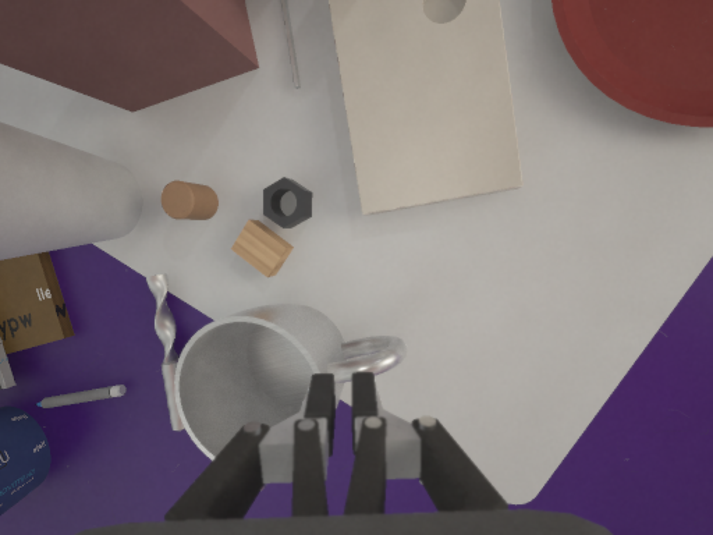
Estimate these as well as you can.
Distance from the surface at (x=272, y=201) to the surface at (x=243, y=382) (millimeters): 113
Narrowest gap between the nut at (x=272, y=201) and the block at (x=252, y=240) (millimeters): 8
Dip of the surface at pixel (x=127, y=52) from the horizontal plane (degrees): 90
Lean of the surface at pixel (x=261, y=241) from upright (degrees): 89
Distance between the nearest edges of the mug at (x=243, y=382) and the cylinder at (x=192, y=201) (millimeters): 67
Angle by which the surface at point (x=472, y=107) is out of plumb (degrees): 90
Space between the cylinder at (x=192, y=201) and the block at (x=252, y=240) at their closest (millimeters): 26
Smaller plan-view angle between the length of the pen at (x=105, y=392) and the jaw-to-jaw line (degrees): 12
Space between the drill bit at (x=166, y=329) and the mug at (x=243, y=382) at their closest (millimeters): 49
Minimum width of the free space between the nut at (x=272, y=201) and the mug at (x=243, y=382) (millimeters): 44
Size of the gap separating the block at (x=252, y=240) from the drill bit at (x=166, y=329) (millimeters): 57
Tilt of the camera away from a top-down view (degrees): 14
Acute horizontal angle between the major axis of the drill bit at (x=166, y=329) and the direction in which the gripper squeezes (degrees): 84
